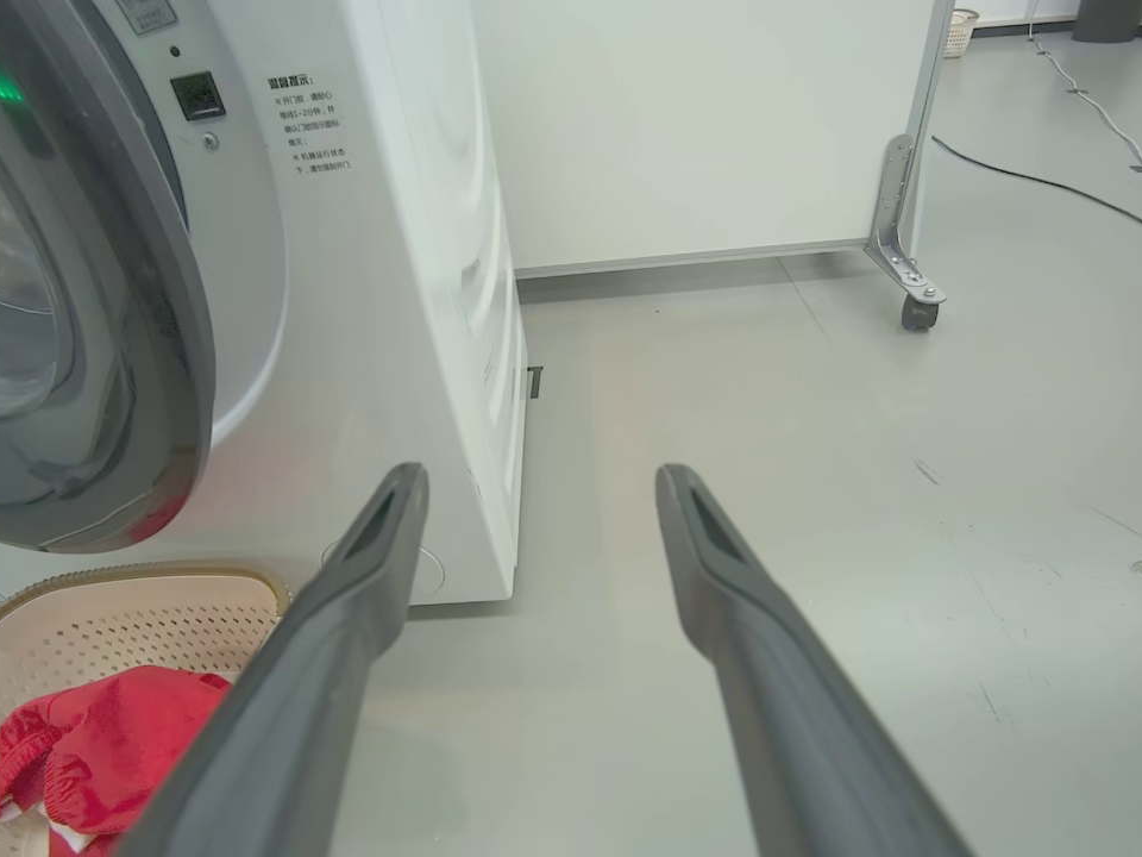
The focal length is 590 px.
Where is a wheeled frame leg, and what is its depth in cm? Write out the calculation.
Position in the image: (923, 295)
Endpoints: (883, 165), (916, 330)
Size in the image = √((916 - 883)² + (330 - 165)²) = 168 px
Actual size ≈ 23.7 cm
Distance from the camera = focal length · actual size / size in the image = 590 · 23.7 / 168 = 83.2 cm
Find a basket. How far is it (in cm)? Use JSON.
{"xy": [182, 617], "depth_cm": 49.2}
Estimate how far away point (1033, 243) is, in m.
0.955
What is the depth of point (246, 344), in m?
0.371
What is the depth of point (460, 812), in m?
0.432
